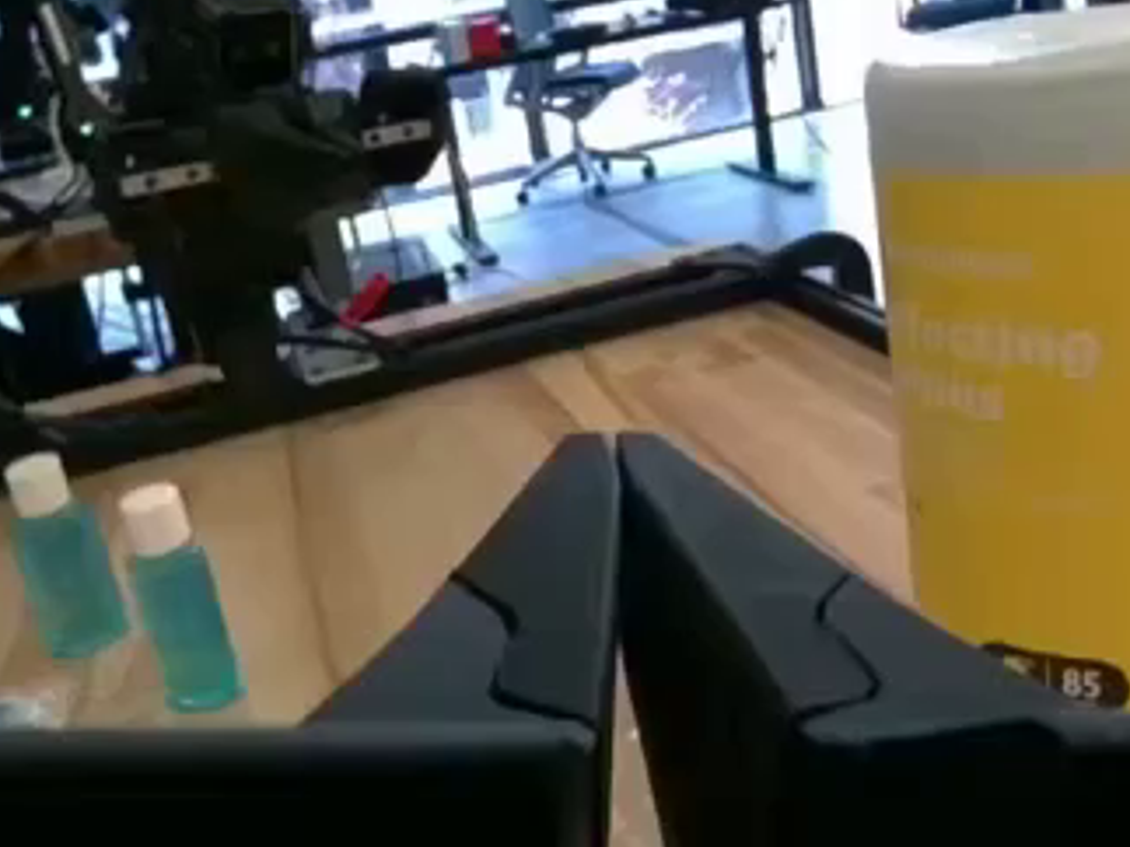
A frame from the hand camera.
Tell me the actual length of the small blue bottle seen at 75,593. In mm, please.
~94 mm

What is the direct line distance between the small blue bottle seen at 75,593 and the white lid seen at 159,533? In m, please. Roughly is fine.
~0.11 m

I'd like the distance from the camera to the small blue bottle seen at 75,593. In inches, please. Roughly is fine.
~20 in

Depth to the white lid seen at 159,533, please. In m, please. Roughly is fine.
~0.42 m

